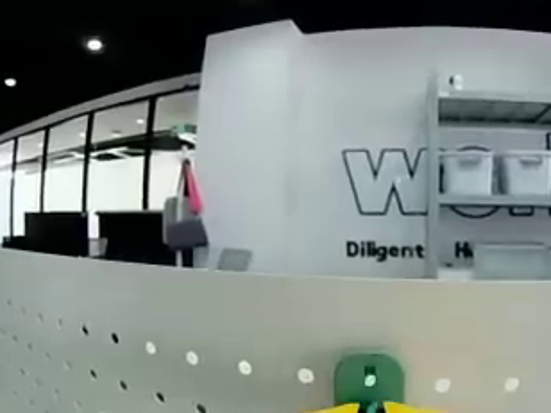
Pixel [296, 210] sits 2.66 m from the camera.
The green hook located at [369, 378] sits 0.12 m from the camera.
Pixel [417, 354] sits 0.12 m from the camera.
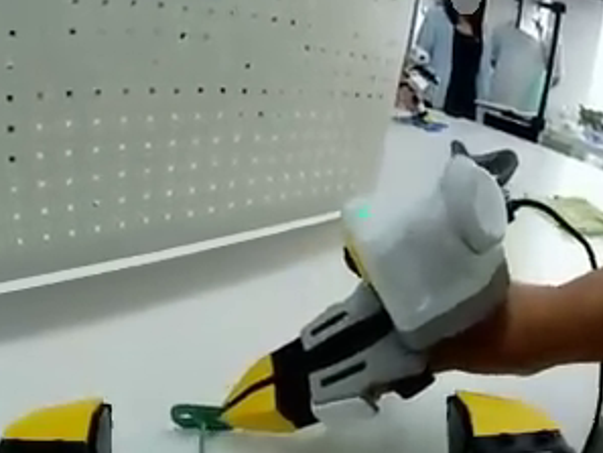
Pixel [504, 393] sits 0.33 m from the camera.
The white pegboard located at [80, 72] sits 0.30 m from the camera.
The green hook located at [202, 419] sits 0.25 m from the camera.
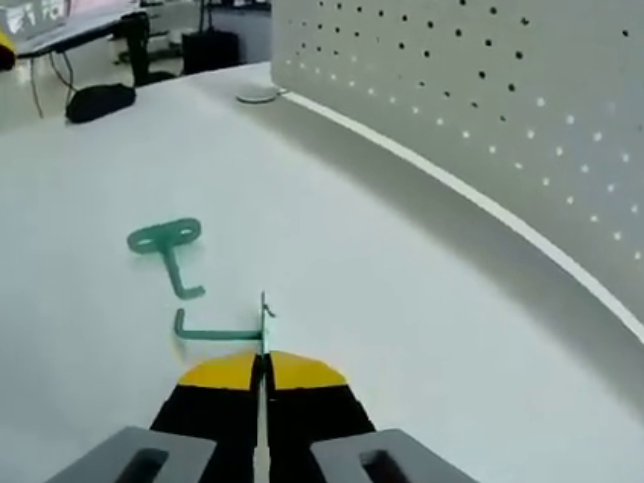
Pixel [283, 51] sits 0.34 m from the camera.
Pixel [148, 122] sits 0.30 m from the camera.
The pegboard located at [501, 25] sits 0.17 m from the camera.
